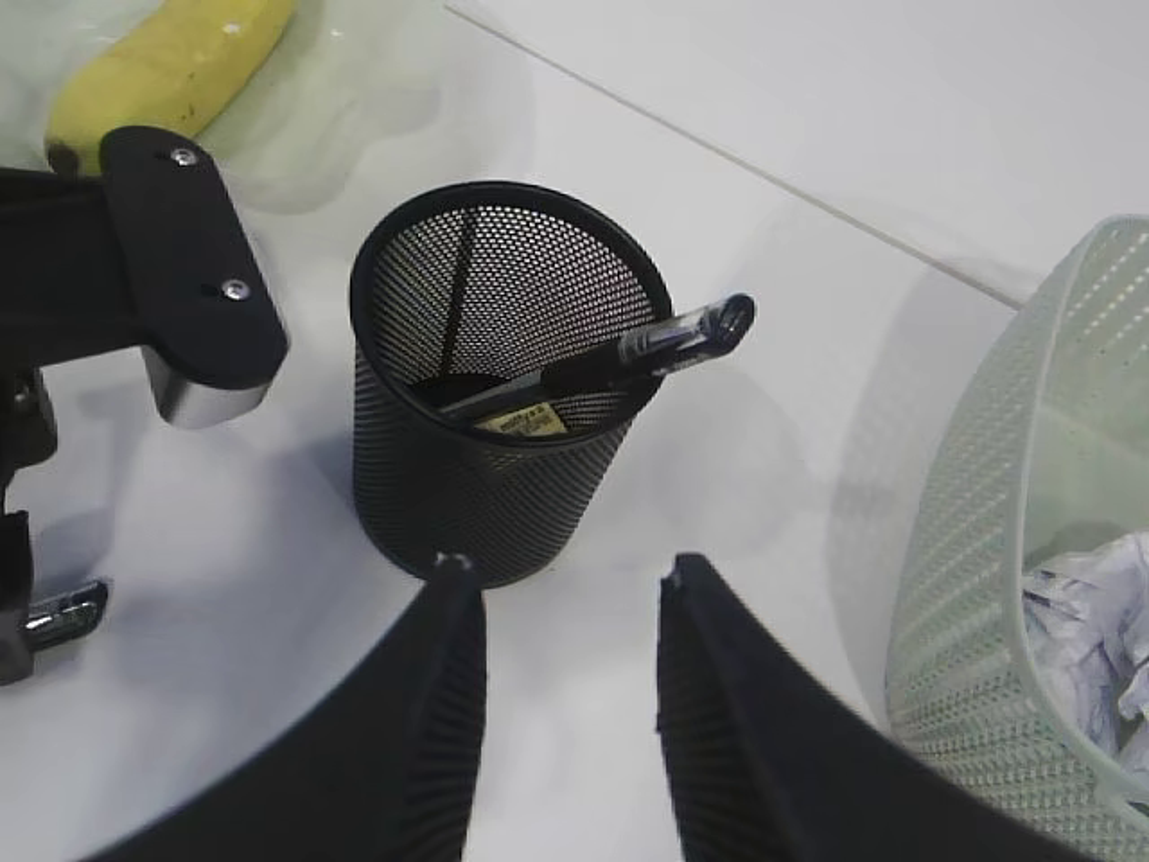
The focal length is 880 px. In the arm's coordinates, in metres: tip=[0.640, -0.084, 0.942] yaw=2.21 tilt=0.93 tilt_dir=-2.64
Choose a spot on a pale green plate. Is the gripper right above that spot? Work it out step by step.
Pale green plate: at (343, 108)
Spot straight below the gripper: (463, 741)
Error right in the picture ≈ -0.062 m
Error up in the picture ≈ 0.259 m
Picture right, in the arm's axes = (cos(yaw), sin(yaw)) = (cos(2.21), sin(2.21)) = (-0.597, 0.803)
Picture up, in the arm's axes = (-sin(yaw), cos(yaw)) = (-0.803, -0.597)
Move = error right · picture right + error up · picture up = -0.062 · (-0.597, 0.803) + 0.259 · (-0.803, -0.597) = (-0.171, -0.204) m
New position = tip + move = (0.640, -0.084) + (-0.171, -0.204) = (0.469, -0.288) m
Length of the move = √((-0.171)² + (-0.204)²) = 0.266 m
Lined up (within 0.02 m)? 0.266 ≥ 0.02, so no
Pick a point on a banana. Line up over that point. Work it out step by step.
Banana: at (171, 61)
Spot straight below the gripper: (463, 741)
Error right in the picture ≈ -0.120 m
Error up in the picture ≈ 0.232 m
Picture right, in the arm's axes = (cos(yaw), sin(yaw)) = (cos(2.21), sin(2.21)) = (-0.597, 0.803)
Picture up, in the arm's axes = (-sin(yaw), cos(yaw)) = (-0.803, -0.597)
Move = error right · picture right + error up · picture up = -0.120 · (-0.597, 0.803) + 0.232 · (-0.803, -0.597) = (-0.115, -0.235) m
New position = tip + move = (0.640, -0.084) + (-0.115, -0.235) = (0.525, -0.319) m
Length of the move = √((-0.115)² + (-0.235)²) = 0.262 m
Lined up already (within 0.02 m)? 0.262 ≥ 0.02, so no
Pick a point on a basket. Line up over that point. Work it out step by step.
Basket: at (997, 521)
Spot straight below the gripper: (463, 741)
Error right in the picture ≈ 0.137 m
Error up in the picture ≈ 0.049 m
Picture right, in the arm's axes = (cos(yaw), sin(yaw)) = (cos(2.21), sin(2.21)) = (-0.597, 0.803)
Picture up, in the arm's axes = (-sin(yaw), cos(yaw)) = (-0.803, -0.597)
Move = error right · picture right + error up · picture up = 0.137 · (-0.597, 0.803) + 0.049 · (-0.803, -0.597) = (-0.121, 0.081) m
New position = tip + move = (0.640, -0.084) + (-0.121, 0.081) = (0.519, -0.003) m
Length of the move = √((-0.121)² + 0.081²) = 0.146 m
Lined up already (within 0.02 m)? 0.146 ≥ 0.02, so no
